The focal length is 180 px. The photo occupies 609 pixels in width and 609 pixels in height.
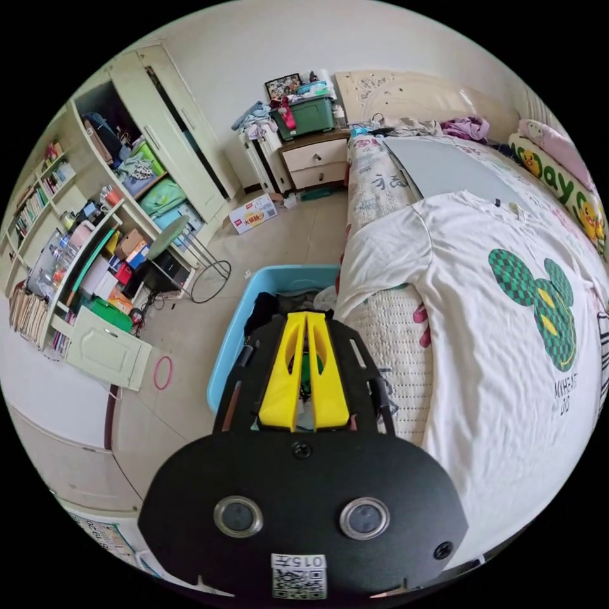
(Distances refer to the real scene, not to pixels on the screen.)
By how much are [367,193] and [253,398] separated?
1.776ft

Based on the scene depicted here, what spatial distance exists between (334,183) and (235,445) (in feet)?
5.185

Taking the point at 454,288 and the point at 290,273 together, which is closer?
the point at 454,288

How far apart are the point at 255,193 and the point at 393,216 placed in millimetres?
2119

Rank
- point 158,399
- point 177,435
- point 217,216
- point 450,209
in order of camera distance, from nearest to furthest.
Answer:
point 450,209
point 177,435
point 158,399
point 217,216

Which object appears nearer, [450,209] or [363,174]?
[450,209]

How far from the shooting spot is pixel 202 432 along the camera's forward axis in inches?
26.21

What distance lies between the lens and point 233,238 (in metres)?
1.408

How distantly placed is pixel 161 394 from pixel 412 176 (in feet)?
5.350

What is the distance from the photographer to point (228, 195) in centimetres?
163.7

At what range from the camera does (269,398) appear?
0.067m

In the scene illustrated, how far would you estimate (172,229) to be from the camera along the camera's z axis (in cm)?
78.7

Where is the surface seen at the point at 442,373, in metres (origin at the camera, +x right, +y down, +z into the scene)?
(0.153, 0.071, 0.157)

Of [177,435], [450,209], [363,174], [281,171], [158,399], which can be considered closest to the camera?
[450,209]

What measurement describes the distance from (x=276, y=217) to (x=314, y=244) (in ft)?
1.875

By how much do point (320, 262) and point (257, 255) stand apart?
0.468 meters

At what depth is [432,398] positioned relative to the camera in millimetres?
149

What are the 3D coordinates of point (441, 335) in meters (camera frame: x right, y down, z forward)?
(0.165, 0.031, 0.178)

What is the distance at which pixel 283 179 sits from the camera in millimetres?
1300

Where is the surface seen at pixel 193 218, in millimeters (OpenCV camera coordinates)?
(-1084, -881, 1381)

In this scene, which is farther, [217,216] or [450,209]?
[217,216]

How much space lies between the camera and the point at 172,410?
0.772 meters

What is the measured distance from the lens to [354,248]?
1.085 feet
